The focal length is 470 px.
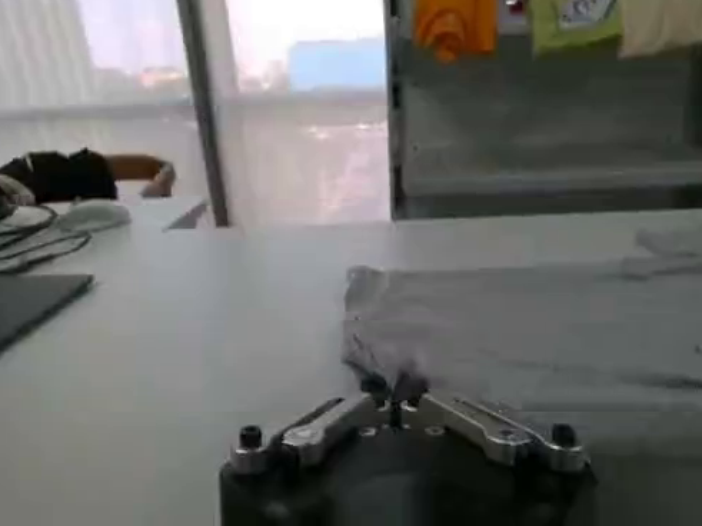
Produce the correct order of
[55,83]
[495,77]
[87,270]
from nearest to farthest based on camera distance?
[87,270]
[495,77]
[55,83]

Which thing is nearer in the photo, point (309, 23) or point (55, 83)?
point (309, 23)

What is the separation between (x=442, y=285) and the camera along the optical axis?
0.437m

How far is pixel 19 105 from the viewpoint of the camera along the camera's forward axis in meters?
1.892

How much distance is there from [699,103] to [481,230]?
1275 millimetres

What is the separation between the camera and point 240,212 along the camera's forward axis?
6.379ft

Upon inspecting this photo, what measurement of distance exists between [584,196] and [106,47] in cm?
179.3

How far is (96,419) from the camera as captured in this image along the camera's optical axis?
306 mm

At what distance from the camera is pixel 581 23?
1.034 metres

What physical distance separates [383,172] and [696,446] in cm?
164.4

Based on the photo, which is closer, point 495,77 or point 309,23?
point 495,77

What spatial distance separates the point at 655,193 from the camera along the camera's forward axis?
1.498 metres

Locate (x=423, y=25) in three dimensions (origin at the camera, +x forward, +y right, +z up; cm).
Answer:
(106.6, 16.6, 53.9)

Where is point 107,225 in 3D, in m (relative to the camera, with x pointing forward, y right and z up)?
(0.734, -0.374, 0.058)

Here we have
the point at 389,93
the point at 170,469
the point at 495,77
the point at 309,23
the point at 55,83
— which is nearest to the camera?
the point at 170,469

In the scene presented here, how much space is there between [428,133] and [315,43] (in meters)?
0.548

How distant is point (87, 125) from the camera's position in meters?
1.890

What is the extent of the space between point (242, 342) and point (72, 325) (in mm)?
172

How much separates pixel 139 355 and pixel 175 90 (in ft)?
5.514

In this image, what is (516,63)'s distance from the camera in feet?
4.692

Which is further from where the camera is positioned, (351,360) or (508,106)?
(508,106)

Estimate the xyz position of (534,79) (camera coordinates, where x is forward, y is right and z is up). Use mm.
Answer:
(1442, 566, 567)

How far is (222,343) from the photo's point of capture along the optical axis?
386 mm
